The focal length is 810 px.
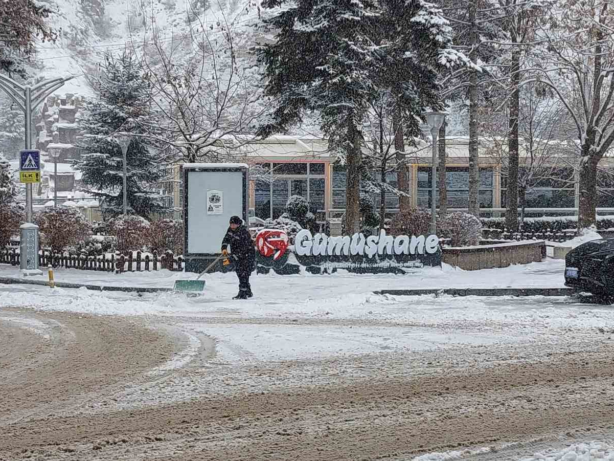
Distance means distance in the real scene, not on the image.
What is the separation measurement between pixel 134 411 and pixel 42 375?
188 centimetres

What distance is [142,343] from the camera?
32.5ft

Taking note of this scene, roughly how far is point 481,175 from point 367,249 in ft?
66.4

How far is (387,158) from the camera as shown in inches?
1162

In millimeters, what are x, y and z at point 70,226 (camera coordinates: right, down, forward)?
(-6554, -114, 22130)

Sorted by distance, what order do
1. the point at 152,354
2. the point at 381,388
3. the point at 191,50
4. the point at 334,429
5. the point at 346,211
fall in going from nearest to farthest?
the point at 334,429 → the point at 381,388 → the point at 152,354 → the point at 346,211 → the point at 191,50

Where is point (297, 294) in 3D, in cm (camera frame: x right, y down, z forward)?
(-19, 123, 1547)

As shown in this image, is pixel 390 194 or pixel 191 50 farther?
pixel 191 50

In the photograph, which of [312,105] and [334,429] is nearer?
[334,429]

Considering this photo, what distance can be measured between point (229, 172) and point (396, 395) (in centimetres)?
1272

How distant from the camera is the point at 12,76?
79.8 feet

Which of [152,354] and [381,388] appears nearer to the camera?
[381,388]

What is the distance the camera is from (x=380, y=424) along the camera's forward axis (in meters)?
6.03

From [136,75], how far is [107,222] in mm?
7213

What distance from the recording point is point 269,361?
28.0 feet

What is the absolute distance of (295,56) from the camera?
67.6ft

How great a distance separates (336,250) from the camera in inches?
735

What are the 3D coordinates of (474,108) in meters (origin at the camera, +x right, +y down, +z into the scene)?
(5.13, -3.73, 24.93)

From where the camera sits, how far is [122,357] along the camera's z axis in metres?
8.87

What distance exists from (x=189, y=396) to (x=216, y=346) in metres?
2.59

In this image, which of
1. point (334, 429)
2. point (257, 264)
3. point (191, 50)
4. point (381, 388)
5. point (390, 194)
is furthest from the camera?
point (191, 50)

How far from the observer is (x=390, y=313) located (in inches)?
494

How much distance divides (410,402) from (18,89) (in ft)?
54.9
